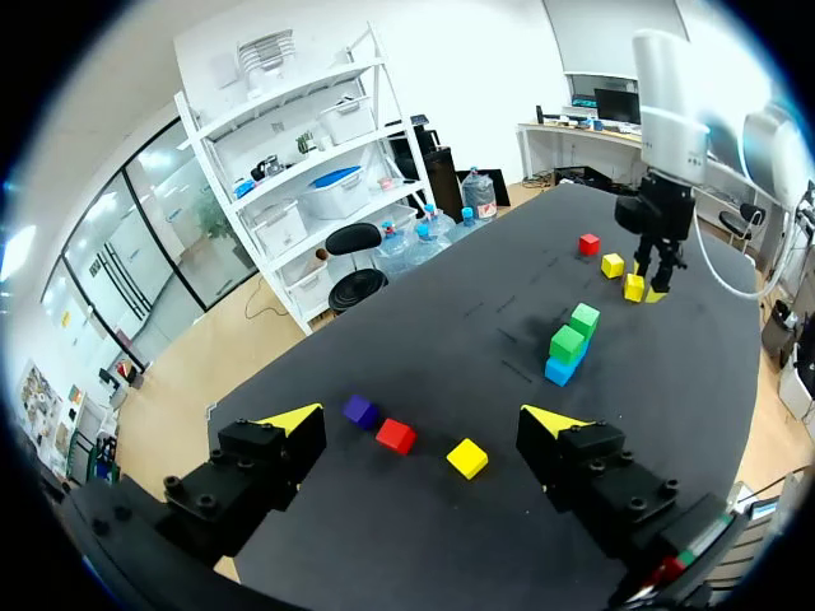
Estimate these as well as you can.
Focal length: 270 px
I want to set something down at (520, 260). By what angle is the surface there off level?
~0°
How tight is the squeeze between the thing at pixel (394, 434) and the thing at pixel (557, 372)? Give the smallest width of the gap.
~6.5 inches
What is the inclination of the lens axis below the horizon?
~39°
